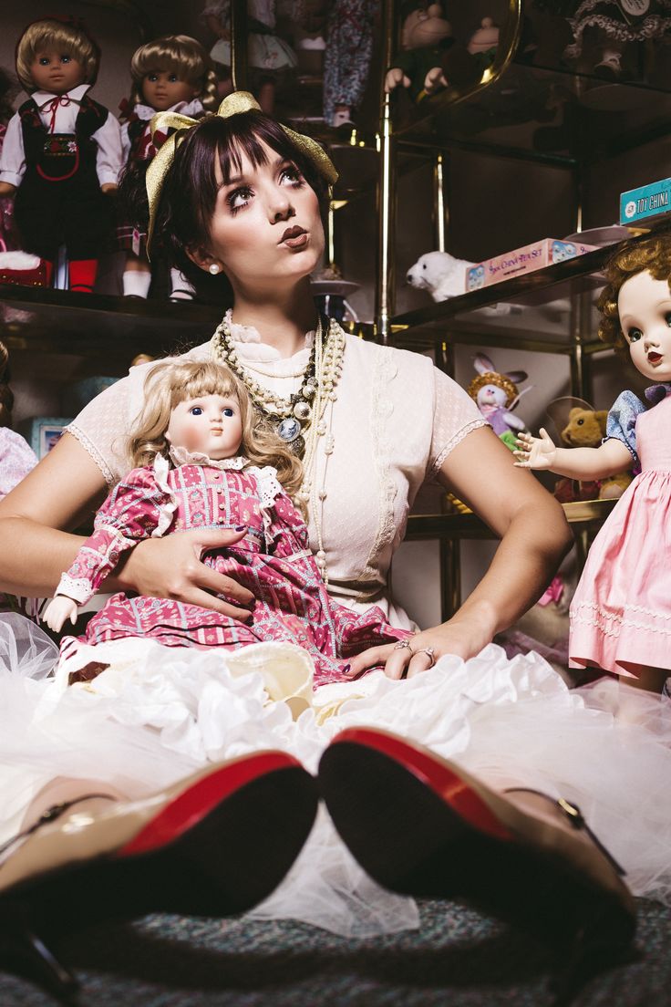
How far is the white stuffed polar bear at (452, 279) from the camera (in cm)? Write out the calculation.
Endpoints: (408, 269), (512, 309)
Actual size ≈ 22.5 cm
Size in the image = sqrt((512 - 408)^2 + (309 - 269)^2) = 111 px
Focal length ≈ 1030 px
Distance = focal length * actual size / size in the image = 1030 * 22.5 / 111 = 208.8 cm
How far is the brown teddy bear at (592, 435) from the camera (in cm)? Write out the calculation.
Endpoints: (579, 402), (579, 500)
Actual size ≈ 17.1 cm
Size in the image = 500 - 402 = 98 px
Distance = focal length * actual size / size in the image = 1030 * 17.1 / 98 = 179.7 cm
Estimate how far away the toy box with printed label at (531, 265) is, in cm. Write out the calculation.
Endpoints: (465, 291), (597, 245)
Actual size ≈ 24.1 cm
Size in the image = sqrt((597 - 465)^2 + (291 - 245)^2) = 140 px
Distance = focal length * actual size / size in the image = 1030 * 24.1 / 140 = 177.3 cm
